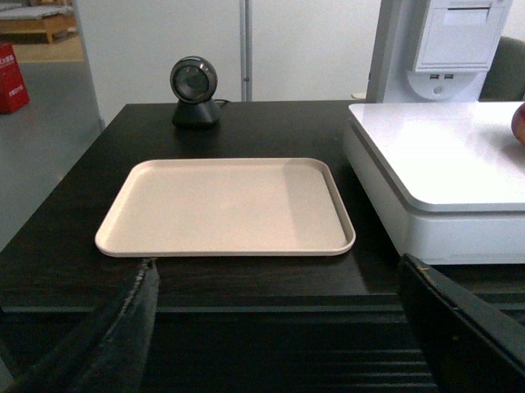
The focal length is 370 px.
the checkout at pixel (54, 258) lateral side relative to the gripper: left
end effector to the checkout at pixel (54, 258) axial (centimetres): 23.7
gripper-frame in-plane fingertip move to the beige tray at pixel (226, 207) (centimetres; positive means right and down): [-2.8, 20.8]
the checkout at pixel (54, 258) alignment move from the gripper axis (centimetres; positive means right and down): [-22.3, 21.4]
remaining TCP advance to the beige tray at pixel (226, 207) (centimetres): 32.9
